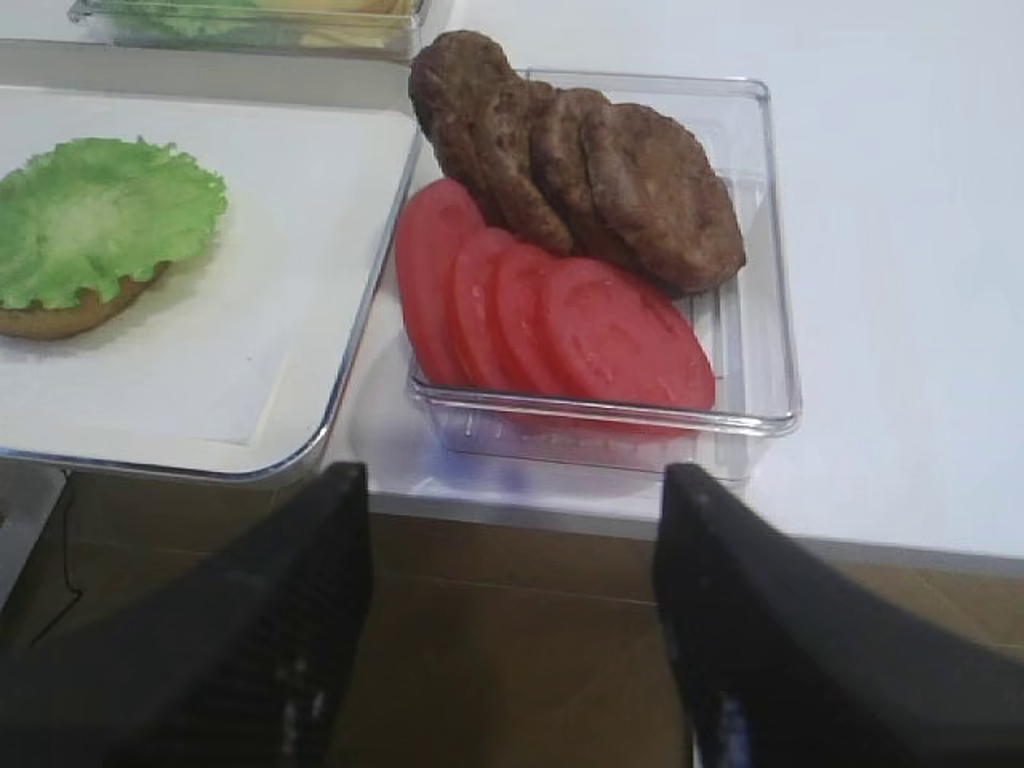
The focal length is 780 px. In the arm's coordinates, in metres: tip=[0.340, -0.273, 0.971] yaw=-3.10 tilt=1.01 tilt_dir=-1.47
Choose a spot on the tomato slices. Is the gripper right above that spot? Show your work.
Tomato slices: pixel (551, 312)
Spot straight below the gripper: (553, 725)
Error right in the image ≈ 0.005 m
Error up in the image ≈ 0.127 m
Image right, in the arm's axes = (cos(yaw), sin(yaw)) = (cos(-3.10), sin(-3.10)) = (-0.999, -0.042)
Image up, in the arm's axes = (-sin(yaw), cos(yaw)) = (0.042, -0.999)
Move = error right × image right + error up × image up = 0.005 × (-0.999, -0.042) + 0.127 × (0.042, -0.999) = (0.000, -0.127) m
Goal = tip + move = (0.340, -0.273) + (0.000, -0.127) = (0.340, -0.400) m
Length of the move = √(0.000² + (-0.127)²) = 0.127 m
Lined up (within 0.02 m)? 0.127 ≥ 0.02, so no
